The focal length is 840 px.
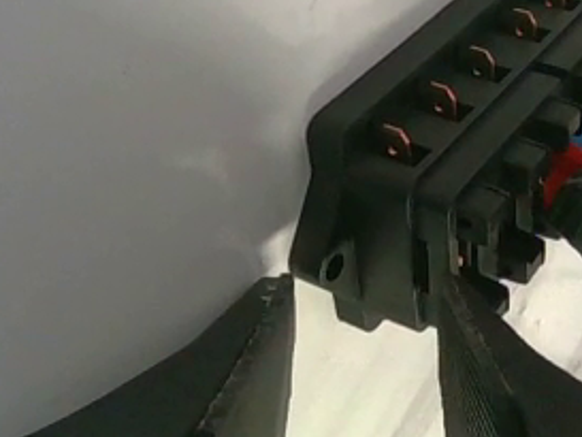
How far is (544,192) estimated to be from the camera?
15.6 centimetres

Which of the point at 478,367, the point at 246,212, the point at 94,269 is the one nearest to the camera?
the point at 478,367

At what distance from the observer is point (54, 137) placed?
4.15 inches

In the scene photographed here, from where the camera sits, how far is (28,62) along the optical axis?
9.9 centimetres

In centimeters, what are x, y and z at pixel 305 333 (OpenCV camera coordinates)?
(0.3, 2.3, 16.9)

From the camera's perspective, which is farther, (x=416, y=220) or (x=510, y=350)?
(x=416, y=220)

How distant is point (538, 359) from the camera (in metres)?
0.101

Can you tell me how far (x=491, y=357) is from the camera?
0.101 meters

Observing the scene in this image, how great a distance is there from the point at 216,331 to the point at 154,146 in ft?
0.090

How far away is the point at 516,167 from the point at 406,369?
0.275 feet

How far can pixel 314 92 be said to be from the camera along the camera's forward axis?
144 millimetres

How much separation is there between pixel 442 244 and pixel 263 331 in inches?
1.71

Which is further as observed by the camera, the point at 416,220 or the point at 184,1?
the point at 416,220

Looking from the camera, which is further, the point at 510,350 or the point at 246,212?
the point at 246,212

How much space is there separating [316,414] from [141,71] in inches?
3.87

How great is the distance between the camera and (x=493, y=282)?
15.9cm

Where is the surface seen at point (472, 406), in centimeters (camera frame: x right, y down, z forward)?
(1.9, 2.0, 8.7)

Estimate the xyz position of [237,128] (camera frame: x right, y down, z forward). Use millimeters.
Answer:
(-8, -14, 132)

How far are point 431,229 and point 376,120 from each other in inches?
0.86

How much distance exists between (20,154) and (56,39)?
0.014m

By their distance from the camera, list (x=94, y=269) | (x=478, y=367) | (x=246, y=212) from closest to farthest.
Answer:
1. (x=478, y=367)
2. (x=94, y=269)
3. (x=246, y=212)

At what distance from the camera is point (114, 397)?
93 millimetres

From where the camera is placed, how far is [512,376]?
94mm
